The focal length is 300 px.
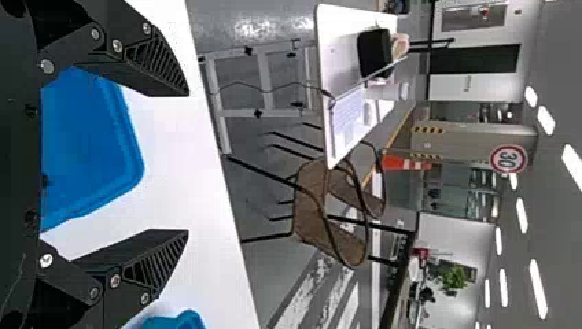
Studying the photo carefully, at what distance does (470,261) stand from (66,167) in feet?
34.46

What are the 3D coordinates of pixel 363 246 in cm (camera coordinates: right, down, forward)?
(42.4, 49.1, 175.6)

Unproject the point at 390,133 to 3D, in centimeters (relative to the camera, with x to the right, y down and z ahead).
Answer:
(198.3, -59.6, 593.6)

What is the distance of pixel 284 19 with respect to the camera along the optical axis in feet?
6.93

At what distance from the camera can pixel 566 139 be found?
490.5 centimetres

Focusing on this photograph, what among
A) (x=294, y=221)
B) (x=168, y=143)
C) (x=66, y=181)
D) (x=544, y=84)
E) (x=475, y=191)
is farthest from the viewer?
(x=475, y=191)

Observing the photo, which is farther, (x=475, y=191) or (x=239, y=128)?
(x=475, y=191)

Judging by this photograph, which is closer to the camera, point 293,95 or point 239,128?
point 239,128

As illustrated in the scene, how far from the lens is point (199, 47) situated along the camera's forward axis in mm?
1498

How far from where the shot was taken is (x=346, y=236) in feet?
5.90

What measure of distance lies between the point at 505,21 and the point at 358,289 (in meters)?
7.98

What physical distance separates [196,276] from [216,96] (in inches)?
43.65

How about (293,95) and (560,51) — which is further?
(560,51)

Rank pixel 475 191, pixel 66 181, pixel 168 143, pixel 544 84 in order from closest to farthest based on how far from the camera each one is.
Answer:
1. pixel 66 181
2. pixel 168 143
3. pixel 544 84
4. pixel 475 191

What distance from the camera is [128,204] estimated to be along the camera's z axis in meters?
0.40

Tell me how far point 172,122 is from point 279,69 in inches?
68.11

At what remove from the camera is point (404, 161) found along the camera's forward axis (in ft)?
15.48

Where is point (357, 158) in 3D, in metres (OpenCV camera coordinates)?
(0.925, -0.070, 4.157)

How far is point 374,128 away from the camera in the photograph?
16.180 feet

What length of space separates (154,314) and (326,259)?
302.2 cm

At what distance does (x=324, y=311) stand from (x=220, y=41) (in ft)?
10.05

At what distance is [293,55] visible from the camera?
1.18 metres

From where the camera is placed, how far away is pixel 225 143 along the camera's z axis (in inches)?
60.87
